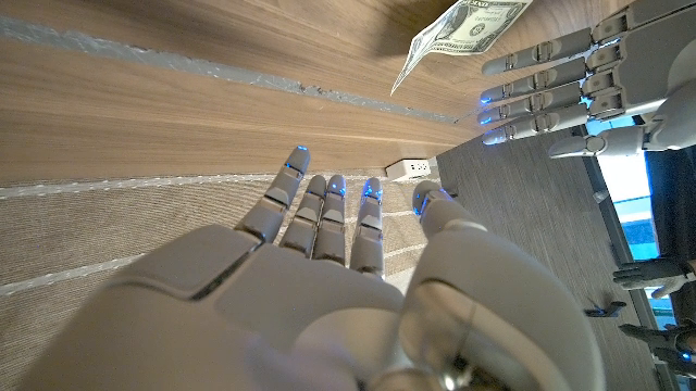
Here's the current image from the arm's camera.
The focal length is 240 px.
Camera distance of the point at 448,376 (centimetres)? 5.5 cm.
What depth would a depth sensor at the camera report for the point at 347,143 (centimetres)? I'd estimate 48.1 cm.
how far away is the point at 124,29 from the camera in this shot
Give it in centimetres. I'd estimate 16.5 cm.
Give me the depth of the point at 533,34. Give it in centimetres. About 29.7 cm.
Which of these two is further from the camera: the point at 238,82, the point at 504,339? The point at 238,82.
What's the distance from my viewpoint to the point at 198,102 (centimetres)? Roughly 25.2 cm from the viewpoint.
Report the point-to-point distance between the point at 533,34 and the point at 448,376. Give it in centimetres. About 38.8 cm.
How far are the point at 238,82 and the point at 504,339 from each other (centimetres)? Roughly 27.3 cm.
